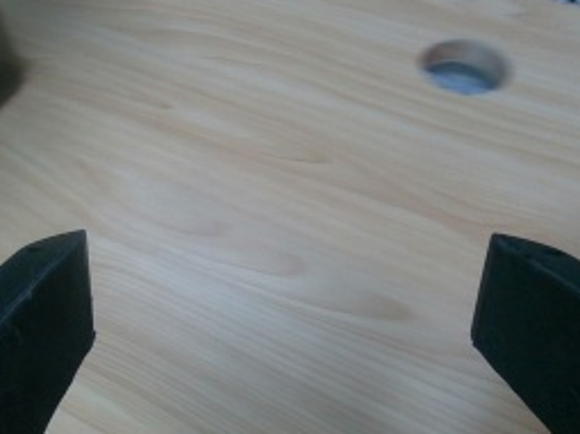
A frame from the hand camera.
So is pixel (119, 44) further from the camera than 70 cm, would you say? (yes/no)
No.

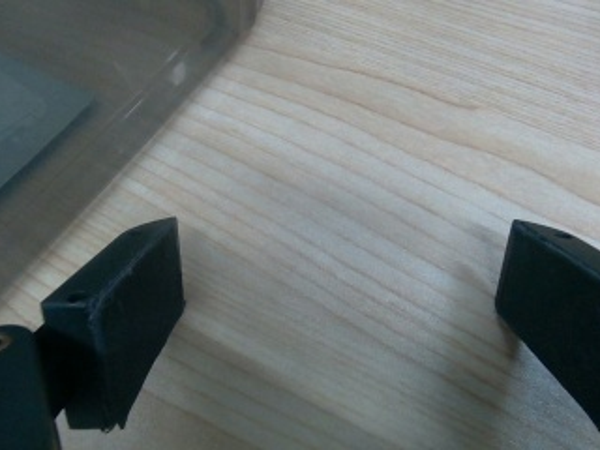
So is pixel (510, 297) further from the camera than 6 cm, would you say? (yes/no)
Yes.

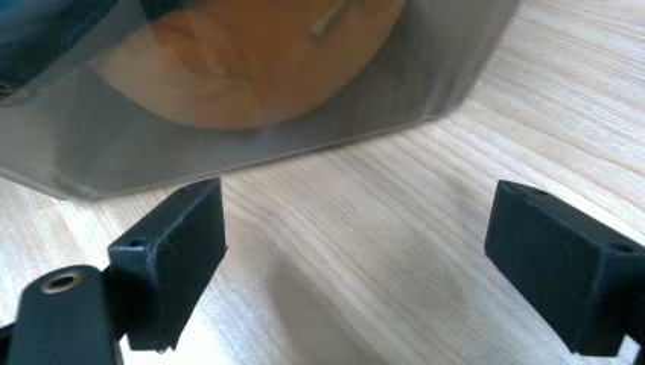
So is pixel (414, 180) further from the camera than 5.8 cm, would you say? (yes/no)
Yes.

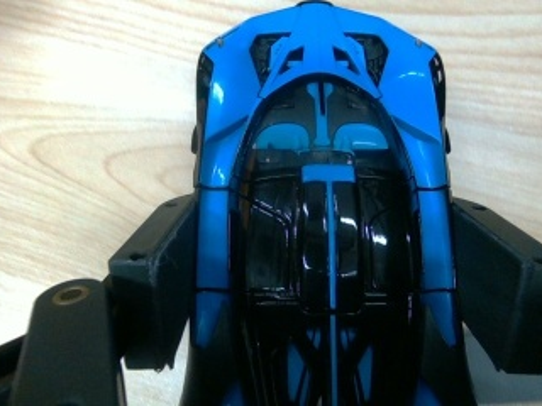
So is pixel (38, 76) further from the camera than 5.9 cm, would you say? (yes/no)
Yes.

